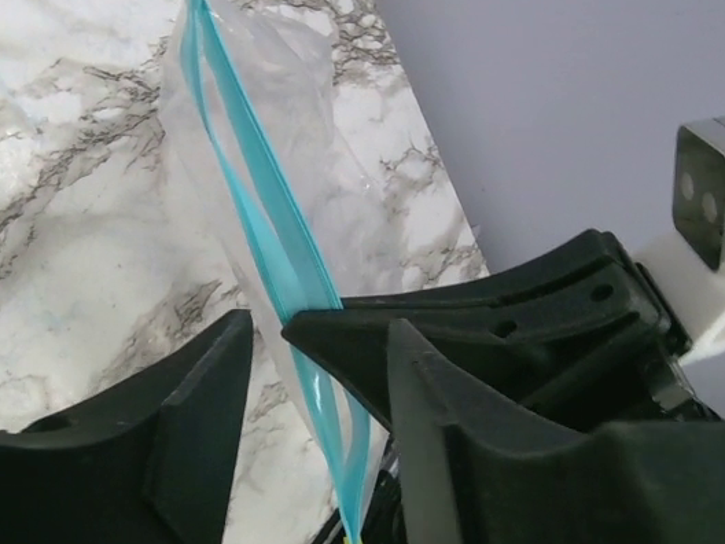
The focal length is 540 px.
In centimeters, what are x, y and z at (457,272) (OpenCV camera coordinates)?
(10.1, 0.1, 57.9)

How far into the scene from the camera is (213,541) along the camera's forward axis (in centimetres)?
11.2

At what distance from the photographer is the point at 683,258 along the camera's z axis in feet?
0.624

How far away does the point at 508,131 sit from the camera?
549 millimetres

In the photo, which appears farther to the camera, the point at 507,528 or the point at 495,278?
the point at 495,278

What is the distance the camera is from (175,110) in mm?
340

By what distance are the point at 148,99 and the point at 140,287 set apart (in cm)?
12.1

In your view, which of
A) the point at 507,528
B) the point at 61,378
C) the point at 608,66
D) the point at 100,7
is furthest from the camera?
the point at 608,66

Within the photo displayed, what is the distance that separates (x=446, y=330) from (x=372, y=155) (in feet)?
1.078

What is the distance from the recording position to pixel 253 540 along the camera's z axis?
1.232ft

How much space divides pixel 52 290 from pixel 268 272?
0.170 m

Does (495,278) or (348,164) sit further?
(348,164)

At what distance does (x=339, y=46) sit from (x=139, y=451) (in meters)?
0.457

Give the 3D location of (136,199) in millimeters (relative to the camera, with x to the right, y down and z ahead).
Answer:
(-141, -45, 329)

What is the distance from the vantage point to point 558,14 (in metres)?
0.463

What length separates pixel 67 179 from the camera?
299 mm

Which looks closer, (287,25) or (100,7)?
(100,7)

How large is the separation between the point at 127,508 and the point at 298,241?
0.427ft

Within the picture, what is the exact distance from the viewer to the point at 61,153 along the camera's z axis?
29.8 cm

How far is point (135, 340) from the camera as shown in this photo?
323mm

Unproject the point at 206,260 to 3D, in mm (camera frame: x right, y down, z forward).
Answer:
(-106, -8, 362)

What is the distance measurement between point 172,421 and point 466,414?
45mm

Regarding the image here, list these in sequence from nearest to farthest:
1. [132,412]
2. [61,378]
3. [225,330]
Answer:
[132,412]
[225,330]
[61,378]
